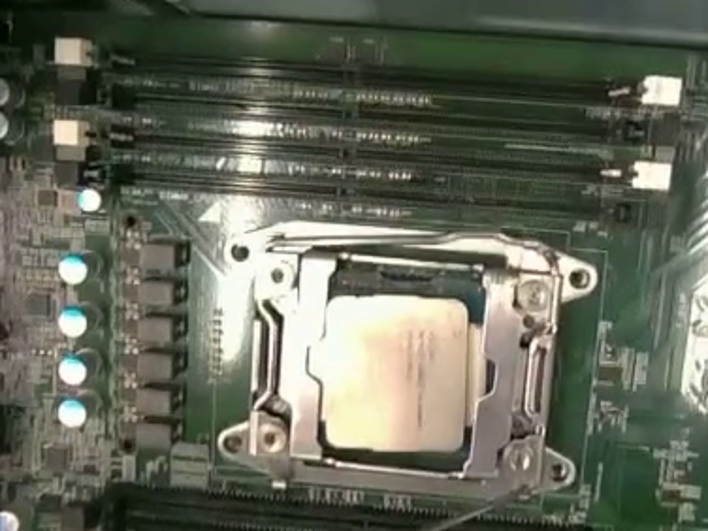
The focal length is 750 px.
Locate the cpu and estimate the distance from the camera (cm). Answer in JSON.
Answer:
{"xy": [394, 370], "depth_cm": 20.5}

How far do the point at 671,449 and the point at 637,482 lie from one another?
1.4 cm

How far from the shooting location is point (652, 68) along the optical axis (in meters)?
0.193

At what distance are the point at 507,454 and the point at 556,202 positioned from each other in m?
0.072

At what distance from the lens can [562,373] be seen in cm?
20.8

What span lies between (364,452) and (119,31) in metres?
0.137

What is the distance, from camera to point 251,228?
0.215 m

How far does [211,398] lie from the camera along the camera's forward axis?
0.731ft

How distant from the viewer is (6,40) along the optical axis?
219 mm

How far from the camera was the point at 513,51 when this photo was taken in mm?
197

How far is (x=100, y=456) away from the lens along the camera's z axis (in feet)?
0.755

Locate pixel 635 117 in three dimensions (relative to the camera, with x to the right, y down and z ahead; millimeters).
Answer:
(73, -38, 188)

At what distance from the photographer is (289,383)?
21.2cm

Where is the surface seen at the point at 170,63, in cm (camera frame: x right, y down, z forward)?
(-5.0, -5.5, 21.0)

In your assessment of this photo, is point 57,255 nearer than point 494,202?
No

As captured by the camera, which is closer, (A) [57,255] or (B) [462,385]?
(B) [462,385]
